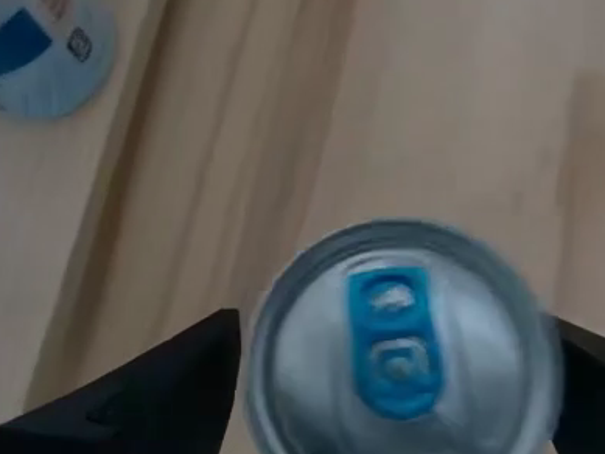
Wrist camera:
Input: What's the camera's distance to the surface at x=101, y=445? Roughly is fine.
Output: about 6cm
Input: Give the depth of the surface at x=350, y=171 relative to the camera. Roughly is fine.
Output: about 23cm
Input: Report the point-to-point distance between the surface at x=563, y=87 and the surface at x=412, y=269. Roughly is fine.
Output: about 19cm
Input: How much farther from the camera is the surface at x=563, y=87 than the surface at x=384, y=417? Roughly is fine.
Output: about 15cm
Input: Judge whether the surface at x=361, y=408 lies more than 3cm away from the camera.
Output: yes
Input: How much is the distance from the surface at x=350, y=171 to the surface at x=384, y=417? Roughly is fine.
Output: about 16cm
